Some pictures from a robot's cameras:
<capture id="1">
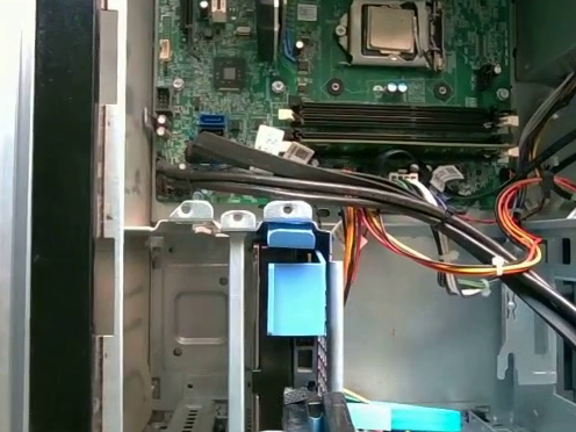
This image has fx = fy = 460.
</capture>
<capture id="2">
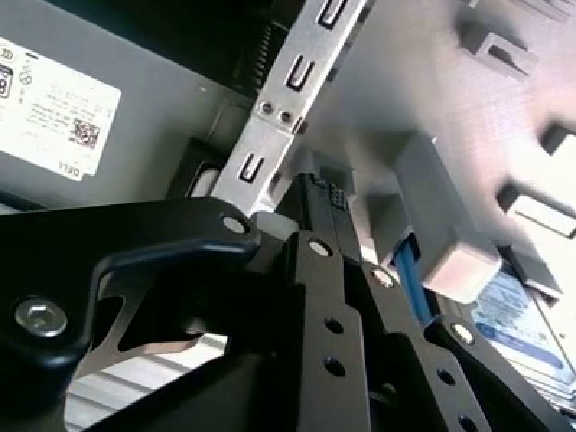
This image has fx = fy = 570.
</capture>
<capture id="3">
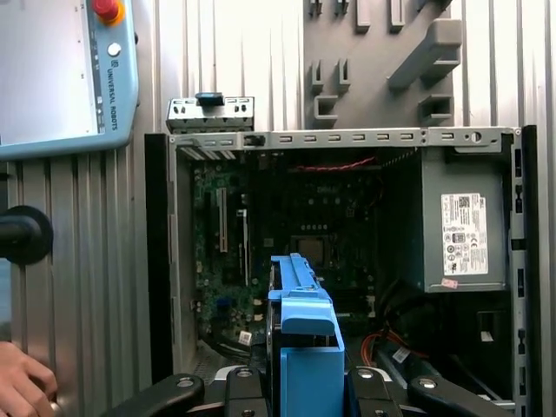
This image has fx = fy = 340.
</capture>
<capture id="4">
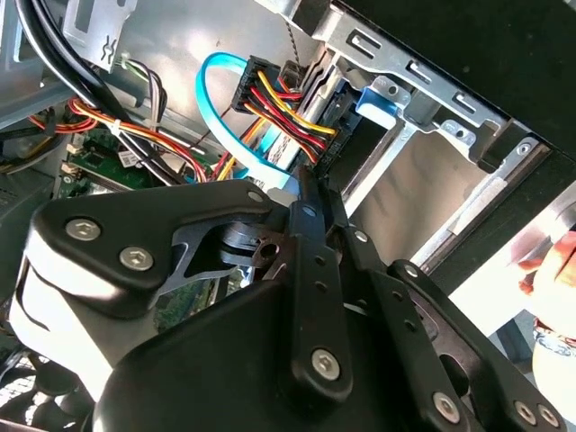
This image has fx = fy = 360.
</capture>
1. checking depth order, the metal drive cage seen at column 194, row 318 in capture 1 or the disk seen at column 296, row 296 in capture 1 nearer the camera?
disk
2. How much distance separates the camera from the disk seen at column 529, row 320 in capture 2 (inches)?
13.6
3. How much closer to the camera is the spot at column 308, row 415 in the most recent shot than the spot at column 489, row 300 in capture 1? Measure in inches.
10.6
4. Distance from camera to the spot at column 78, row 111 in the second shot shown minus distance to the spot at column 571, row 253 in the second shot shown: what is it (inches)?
-8.3
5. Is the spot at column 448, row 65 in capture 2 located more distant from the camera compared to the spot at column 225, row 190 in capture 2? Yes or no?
Yes
